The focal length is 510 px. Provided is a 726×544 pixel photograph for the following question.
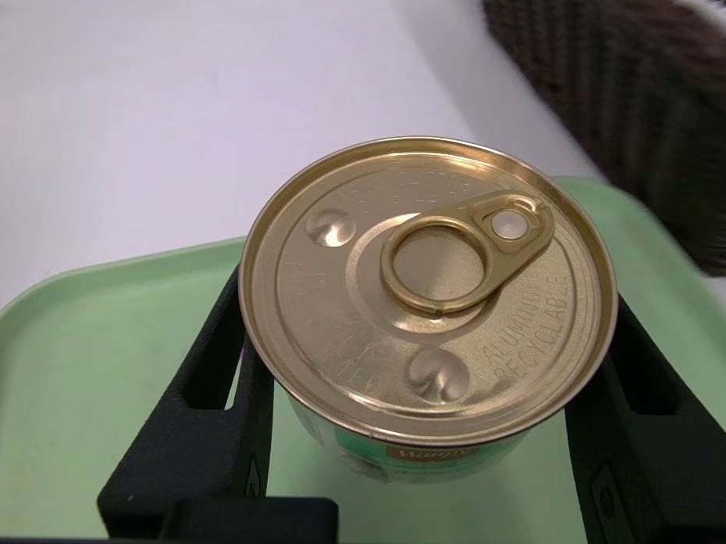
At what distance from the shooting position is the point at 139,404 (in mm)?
181

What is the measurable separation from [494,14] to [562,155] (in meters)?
0.114

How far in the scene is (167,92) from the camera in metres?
0.306

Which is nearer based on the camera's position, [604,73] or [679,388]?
[679,388]

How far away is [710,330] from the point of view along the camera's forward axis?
7.35 inches

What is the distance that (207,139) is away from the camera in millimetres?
276

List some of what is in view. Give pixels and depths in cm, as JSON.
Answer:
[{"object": "dark basket", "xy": [682, 146], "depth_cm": 17.6}, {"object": "gold pull-tab lid", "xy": [429, 283], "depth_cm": 9.1}]

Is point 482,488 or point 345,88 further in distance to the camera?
point 345,88

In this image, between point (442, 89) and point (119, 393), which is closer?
point (119, 393)

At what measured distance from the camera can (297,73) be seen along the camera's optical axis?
314 millimetres

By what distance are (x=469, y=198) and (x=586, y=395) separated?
4.4 centimetres

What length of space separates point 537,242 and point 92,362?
0.562ft

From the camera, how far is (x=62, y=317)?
203 millimetres

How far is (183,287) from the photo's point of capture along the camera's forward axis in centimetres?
21.2

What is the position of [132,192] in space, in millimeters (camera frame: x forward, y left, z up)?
(253, 115, 40)

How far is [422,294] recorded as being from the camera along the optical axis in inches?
3.52

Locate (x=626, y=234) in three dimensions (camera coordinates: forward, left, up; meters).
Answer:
(0.216, -0.112, 0.016)
